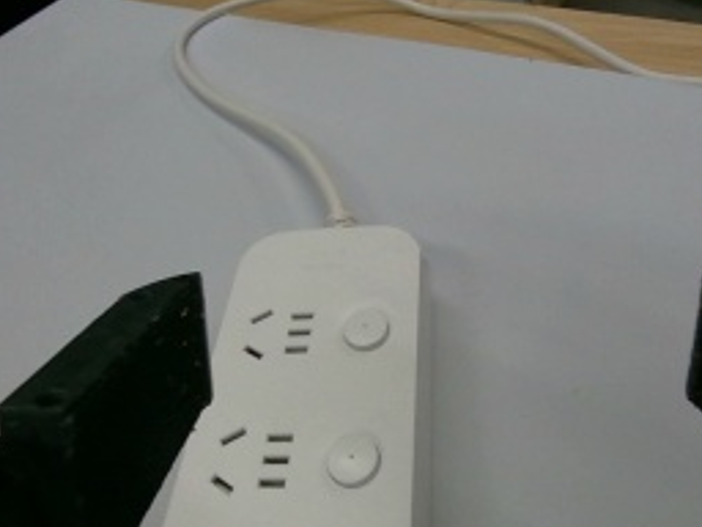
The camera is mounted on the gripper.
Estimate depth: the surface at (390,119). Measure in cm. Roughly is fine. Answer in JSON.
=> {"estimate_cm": 30}
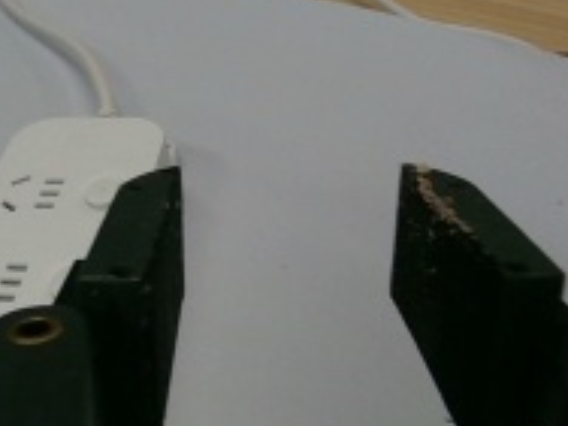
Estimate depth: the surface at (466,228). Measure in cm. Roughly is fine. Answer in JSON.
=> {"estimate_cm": 8}
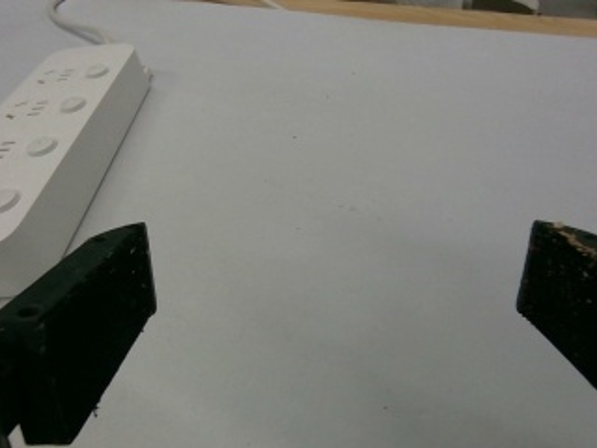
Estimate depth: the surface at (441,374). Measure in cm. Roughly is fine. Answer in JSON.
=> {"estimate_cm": 14}
